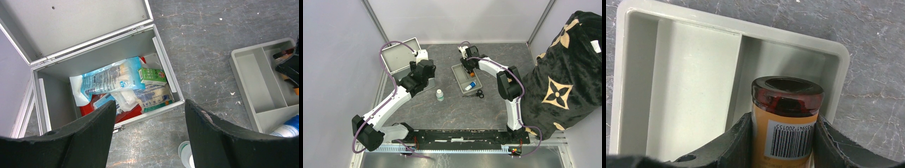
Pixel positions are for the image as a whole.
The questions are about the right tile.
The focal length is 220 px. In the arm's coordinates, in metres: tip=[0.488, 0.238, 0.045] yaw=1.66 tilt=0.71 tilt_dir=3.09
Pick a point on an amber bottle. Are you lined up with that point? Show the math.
Amber bottle: pixel (788, 136)
Going straight down, the gripper lands at: (783, 116)
Gap right in the image ≈ -0.001 m
Gap up in the image ≈ -0.001 m
Image right, in the arm's axes = (cos(yaw), sin(yaw)) = (cos(1.66), sin(1.66)) = (-0.089, 0.996)
Image up, in the arm's axes = (-sin(yaw), cos(yaw)) = (-0.996, -0.089)
Move = gap right × image right + gap up × image up = -0.001 × (-0.089, 0.996) + (-0.001) × (-0.996, -0.089) = (0.001, -0.001) m
Target = tip + move = (0.488, 0.238) + (0.001, -0.001) = (0.489, 0.237) m
Distance to move = √(0.001² + (-0.001)²) = 0.001 m
Lined up (within 0.02 m)? 0.001 < 0.02, so yes
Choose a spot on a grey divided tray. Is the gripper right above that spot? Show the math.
Grey divided tray: pixel (694, 72)
Going straight down, the gripper lands at: (783, 116)
Gap right in the image ≈ -0.066 m
Gap up in the image ≈ 0.029 m
Image right, in the arm's axes = (cos(yaw), sin(yaw)) = (cos(1.66), sin(1.66)) = (-0.089, 0.996)
Image up, in the arm's axes = (-sin(yaw), cos(yaw)) = (-0.996, -0.089)
Move = gap right × image right + gap up × image up = -0.066 × (-0.089, 0.996) + 0.029 × (-0.996, -0.089) = (-0.023, -0.068) m
Target = tip + move = (0.488, 0.238) + (-0.023, -0.068) = (0.465, 0.170) m
Distance to move = √((-0.023)² + (-0.068)²) = 0.072 m
Lined up (within 0.02 m)? 0.072 ≥ 0.02, so no
